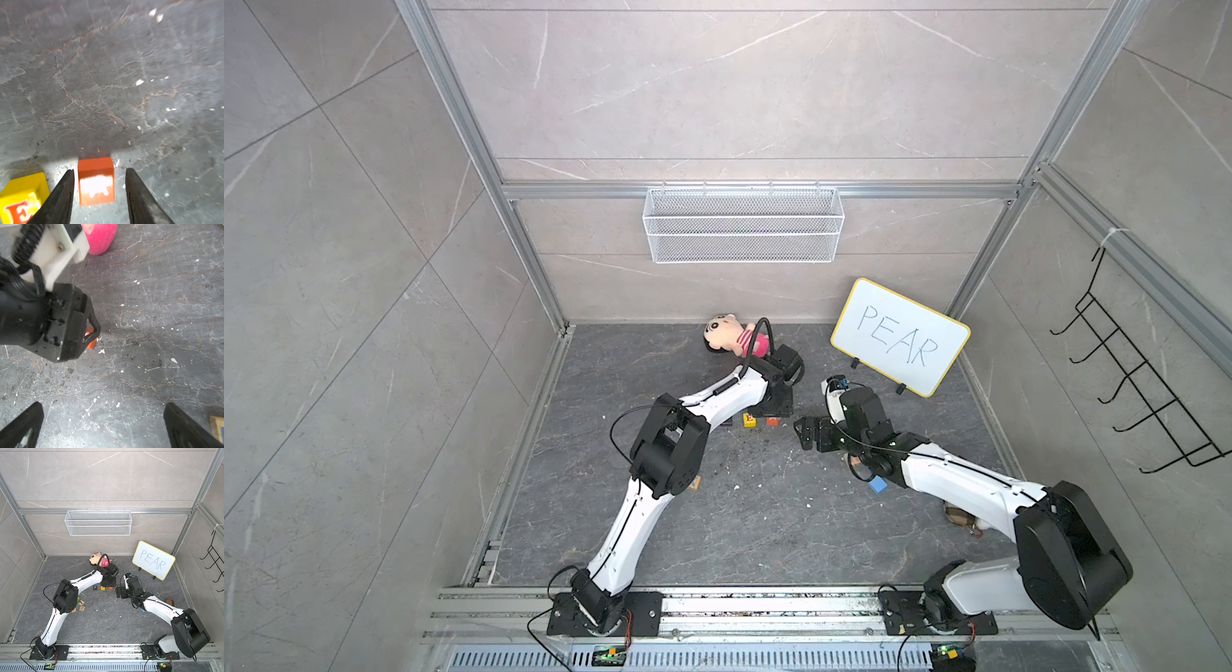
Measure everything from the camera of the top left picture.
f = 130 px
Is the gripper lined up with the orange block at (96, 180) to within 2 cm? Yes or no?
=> yes
